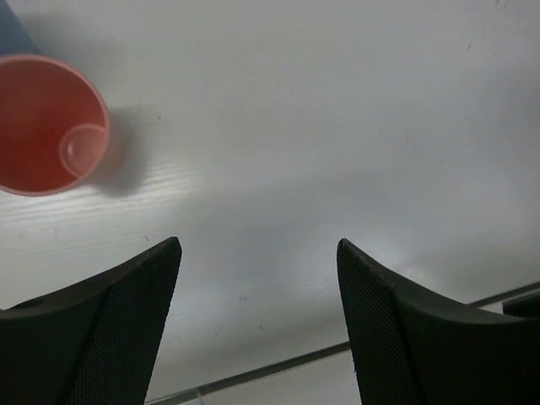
- If you want to line up with the red cup @ <46, 126>, is it a left or a right move?
= left
- Along the gripper's forward direction, how far do the fingertips have left to the red cup @ <46, 126> (inches)? Leave out the unit.
= 5.8
